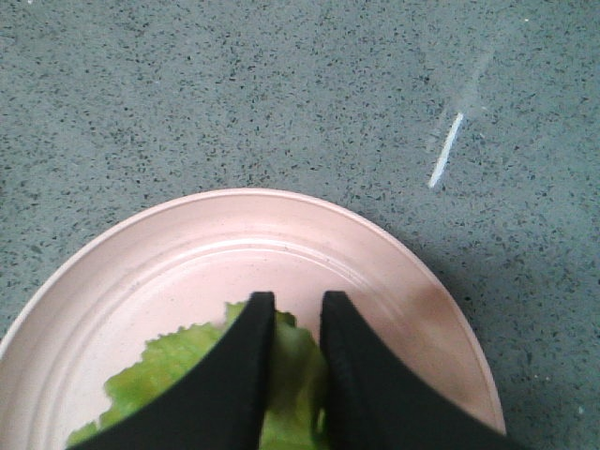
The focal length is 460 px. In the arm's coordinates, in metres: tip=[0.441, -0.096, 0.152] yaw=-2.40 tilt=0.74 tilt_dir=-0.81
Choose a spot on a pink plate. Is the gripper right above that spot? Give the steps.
Pink plate: pixel (161, 272)
Where the gripper would land: (299, 326)
Gap right in the image ≈ -0.063 m
Gap up in the image ≈ 0.035 m
Image right, in the arm's axes = (cos(yaw), sin(yaw)) = (cos(-2.40), sin(-2.40)) = (-0.737, -0.675)
Image up, in the arm's axes = (-sin(yaw), cos(yaw)) = (0.675, -0.737)
Move = gap right · image right + gap up · image up = -0.063 · (-0.737, -0.675) + 0.035 · (0.675, -0.737) = (0.070, 0.017) m
New position = tip + move = (0.441, -0.096) + (0.070, 0.017) = (0.511, -0.079) m
Length of the move = √(0.070² + 0.017²) = 0.072 m
Lined up (within 0.02 m)? 0.072 ≥ 0.02, so no
